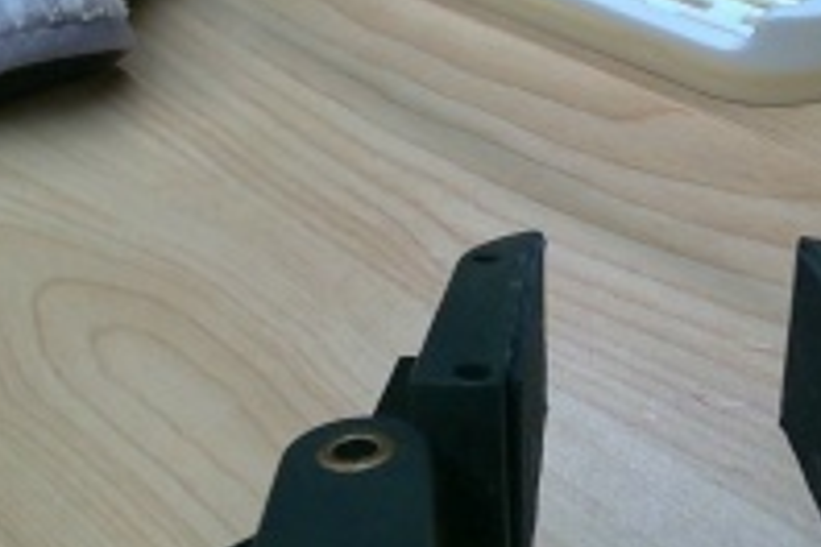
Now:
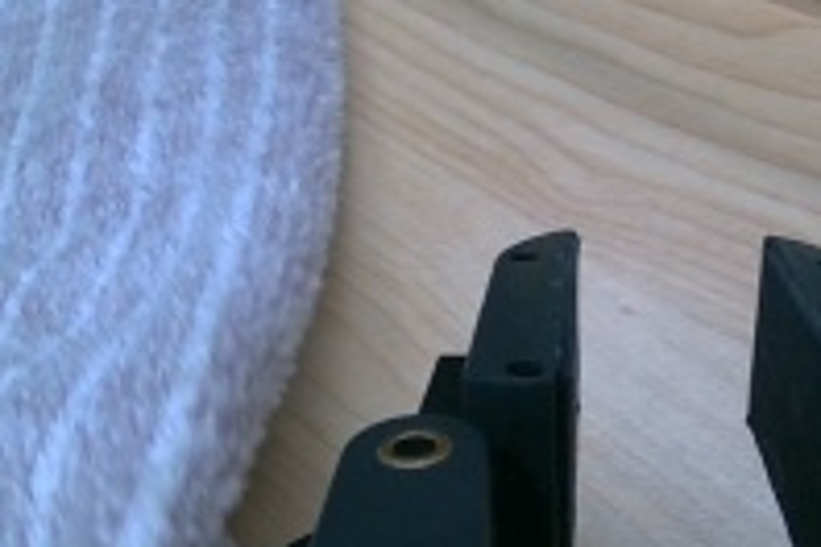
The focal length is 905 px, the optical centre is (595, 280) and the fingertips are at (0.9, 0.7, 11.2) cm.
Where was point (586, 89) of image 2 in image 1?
[469, 168]
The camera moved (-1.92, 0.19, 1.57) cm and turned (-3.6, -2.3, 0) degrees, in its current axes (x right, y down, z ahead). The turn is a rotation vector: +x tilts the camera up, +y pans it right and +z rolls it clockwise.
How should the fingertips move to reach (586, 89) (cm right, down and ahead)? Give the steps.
Match in image 1: (469, 168)
Lens distortion: small
Without the rotation = (469, 168) rotated by (3.6, 2.3, 0) degrees = (505, 110)
Disparity in x = 505 - 586 = -81 px
Pixels from centre = 505 - 595 = -90 px
Depth = (focal length × move right - pixels from centre × move ahead) / disparity = (905 × (-1.92) - (-90) × 1.57) / (-81) = (-1737.6 - (-141.3)) / (-81) = -1596.3 / (-81) = 19.7 cm
Right of the camera = (x - centre x) × depth / focal length = (586 - 595) × 19.7 / 905 = -0.2 cm
Down from the camera = (y - centre y) × depth / focal length = (89 - 280) × 19.7 / 905 = -4.2 cm
Offset = (right, down, depth) - fingertips = (-0.2, -4.2, 19.7) - (0.9, 0.7, 11.2) = (-1.1, -4.9, 8.5) cm
Between the fingers? no
